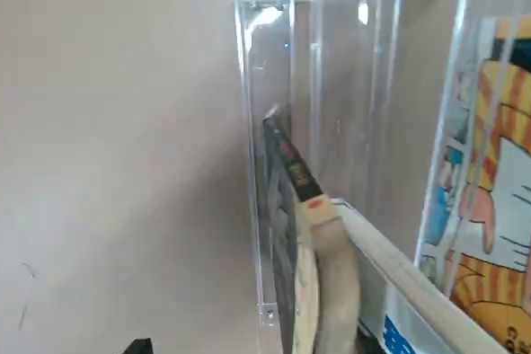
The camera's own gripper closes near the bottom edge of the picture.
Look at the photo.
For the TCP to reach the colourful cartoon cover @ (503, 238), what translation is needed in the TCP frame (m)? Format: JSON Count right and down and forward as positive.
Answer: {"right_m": 0.091, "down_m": -0.050, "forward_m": -0.024}
